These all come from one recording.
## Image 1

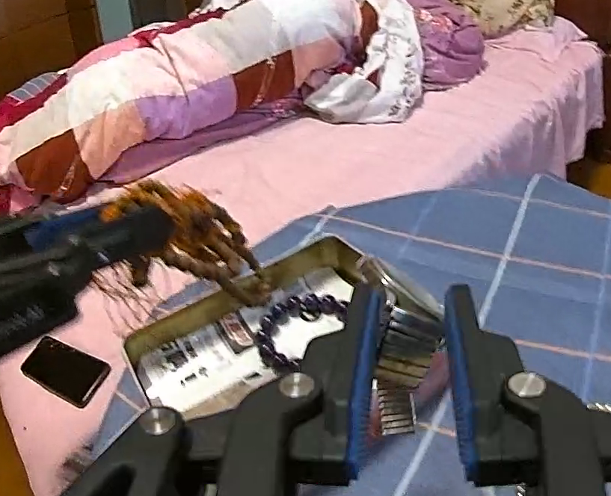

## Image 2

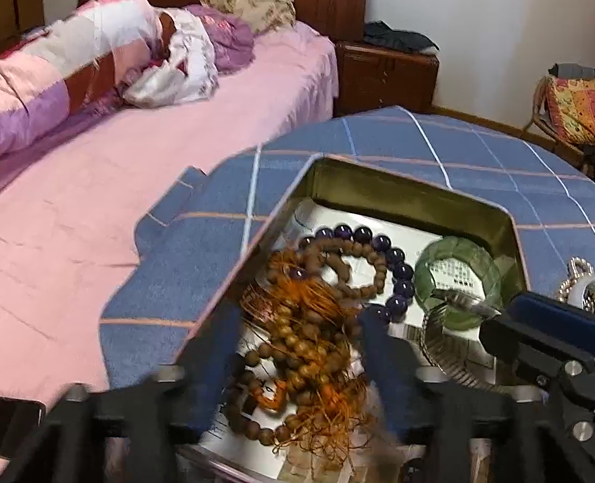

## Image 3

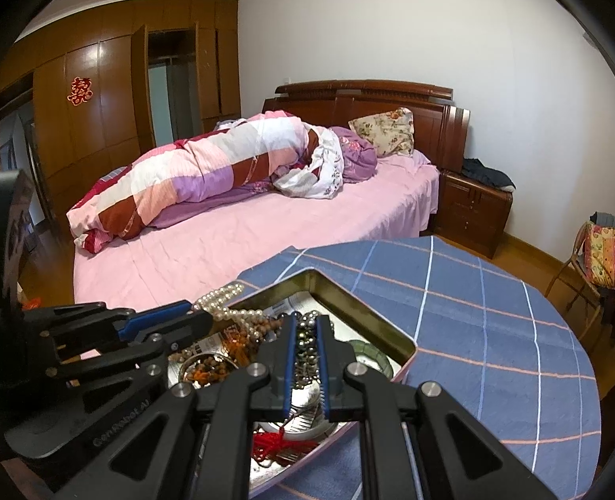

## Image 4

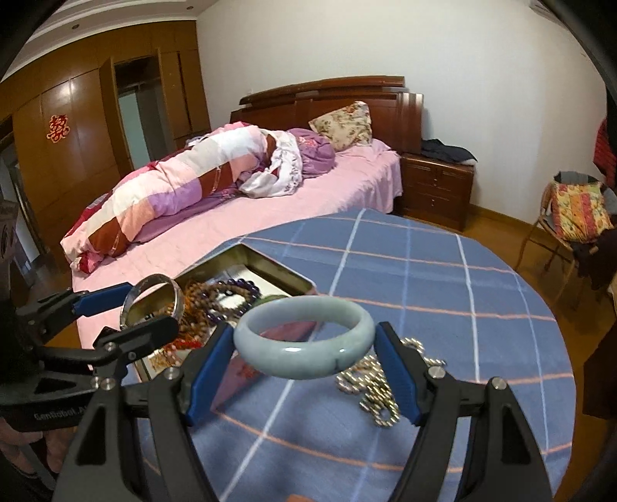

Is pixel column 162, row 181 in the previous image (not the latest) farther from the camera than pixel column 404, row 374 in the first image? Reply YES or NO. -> YES
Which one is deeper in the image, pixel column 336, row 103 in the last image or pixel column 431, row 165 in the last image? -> pixel column 336, row 103 in the last image
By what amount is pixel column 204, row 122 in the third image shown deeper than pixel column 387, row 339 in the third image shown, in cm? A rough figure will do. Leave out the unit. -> 216
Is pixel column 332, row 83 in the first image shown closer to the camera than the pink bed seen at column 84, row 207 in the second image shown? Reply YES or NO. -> NO
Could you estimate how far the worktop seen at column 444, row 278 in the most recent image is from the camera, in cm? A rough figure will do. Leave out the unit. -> 27
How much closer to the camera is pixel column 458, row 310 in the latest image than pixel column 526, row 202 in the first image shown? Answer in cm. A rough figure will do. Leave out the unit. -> 20
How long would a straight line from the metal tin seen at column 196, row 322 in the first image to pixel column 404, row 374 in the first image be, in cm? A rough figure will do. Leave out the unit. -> 25
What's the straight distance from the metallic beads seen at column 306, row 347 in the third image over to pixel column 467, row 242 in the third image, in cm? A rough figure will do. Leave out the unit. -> 170
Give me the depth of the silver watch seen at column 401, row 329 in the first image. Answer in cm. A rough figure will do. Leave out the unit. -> 12
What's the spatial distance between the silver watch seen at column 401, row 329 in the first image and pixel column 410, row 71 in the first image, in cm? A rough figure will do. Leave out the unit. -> 107
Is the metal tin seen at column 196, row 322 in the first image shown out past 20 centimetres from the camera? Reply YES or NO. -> YES
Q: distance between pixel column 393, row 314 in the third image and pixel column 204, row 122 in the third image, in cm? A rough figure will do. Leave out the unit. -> 293
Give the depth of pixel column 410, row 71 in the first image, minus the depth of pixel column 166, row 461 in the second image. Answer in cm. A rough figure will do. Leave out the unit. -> 101
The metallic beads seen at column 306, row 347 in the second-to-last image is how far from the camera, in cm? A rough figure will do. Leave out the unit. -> 11
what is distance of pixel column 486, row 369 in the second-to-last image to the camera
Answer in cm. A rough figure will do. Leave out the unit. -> 19
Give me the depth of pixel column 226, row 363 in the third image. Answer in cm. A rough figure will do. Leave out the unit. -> 18
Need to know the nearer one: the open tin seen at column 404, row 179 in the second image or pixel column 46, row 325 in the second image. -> open tin seen at column 404, row 179 in the second image
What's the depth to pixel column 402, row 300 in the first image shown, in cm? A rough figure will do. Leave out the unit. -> 12
